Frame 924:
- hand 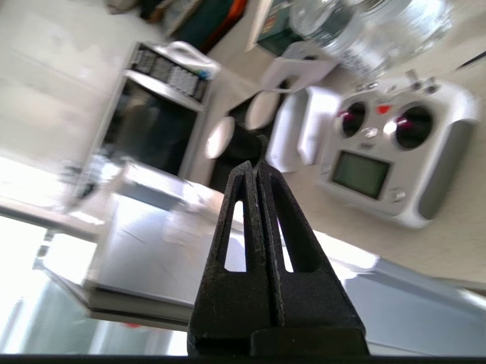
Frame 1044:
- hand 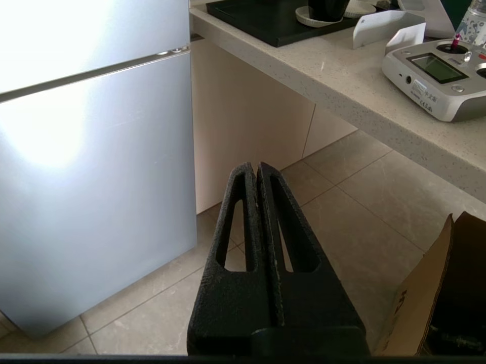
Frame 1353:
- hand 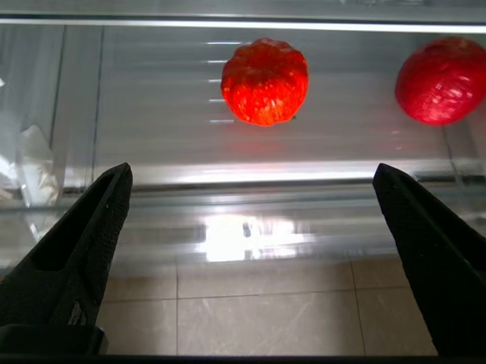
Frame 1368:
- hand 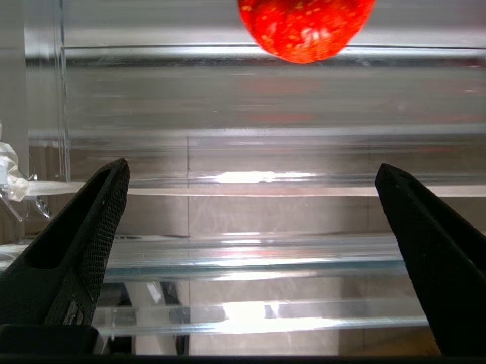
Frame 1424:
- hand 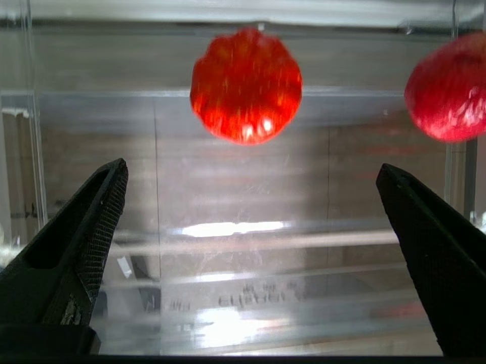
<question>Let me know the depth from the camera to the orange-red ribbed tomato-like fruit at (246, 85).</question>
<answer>210 mm</answer>
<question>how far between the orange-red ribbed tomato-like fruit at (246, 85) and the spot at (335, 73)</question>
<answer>191 mm</answer>
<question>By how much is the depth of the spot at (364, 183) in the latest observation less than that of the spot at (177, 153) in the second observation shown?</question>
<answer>532 mm</answer>
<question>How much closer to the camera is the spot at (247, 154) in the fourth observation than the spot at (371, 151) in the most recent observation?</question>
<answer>55 mm</answer>
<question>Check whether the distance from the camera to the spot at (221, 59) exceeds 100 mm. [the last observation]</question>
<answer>yes</answer>
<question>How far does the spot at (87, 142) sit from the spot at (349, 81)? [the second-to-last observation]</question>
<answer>252 mm</answer>
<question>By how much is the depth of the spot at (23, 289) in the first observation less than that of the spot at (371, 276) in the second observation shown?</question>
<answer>669 mm</answer>
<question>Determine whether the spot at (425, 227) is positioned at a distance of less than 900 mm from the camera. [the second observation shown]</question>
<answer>no</answer>
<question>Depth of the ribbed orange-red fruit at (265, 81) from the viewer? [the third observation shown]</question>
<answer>277 mm</answer>
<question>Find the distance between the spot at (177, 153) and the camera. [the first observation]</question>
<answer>983 mm</answer>
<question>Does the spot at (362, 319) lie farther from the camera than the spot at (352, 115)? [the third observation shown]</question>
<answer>yes</answer>
